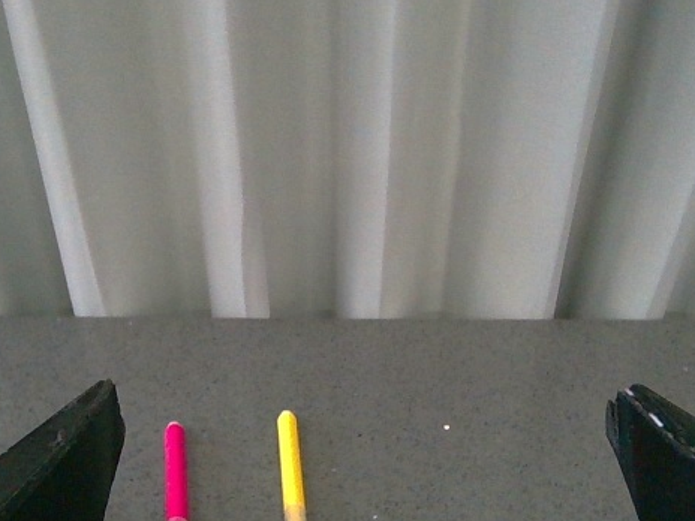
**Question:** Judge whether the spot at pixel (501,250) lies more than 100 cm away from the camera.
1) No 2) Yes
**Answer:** 1

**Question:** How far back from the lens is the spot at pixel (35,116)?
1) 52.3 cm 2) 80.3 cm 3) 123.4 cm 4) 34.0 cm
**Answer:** 1

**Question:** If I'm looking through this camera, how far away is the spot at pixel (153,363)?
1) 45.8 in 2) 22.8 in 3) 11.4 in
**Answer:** 2

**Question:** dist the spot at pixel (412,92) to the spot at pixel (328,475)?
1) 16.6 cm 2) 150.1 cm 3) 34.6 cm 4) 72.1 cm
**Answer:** 3

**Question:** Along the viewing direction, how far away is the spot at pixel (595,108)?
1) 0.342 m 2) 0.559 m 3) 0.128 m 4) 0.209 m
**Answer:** 2

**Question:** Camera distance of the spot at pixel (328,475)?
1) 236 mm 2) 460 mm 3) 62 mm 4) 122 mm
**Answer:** 2

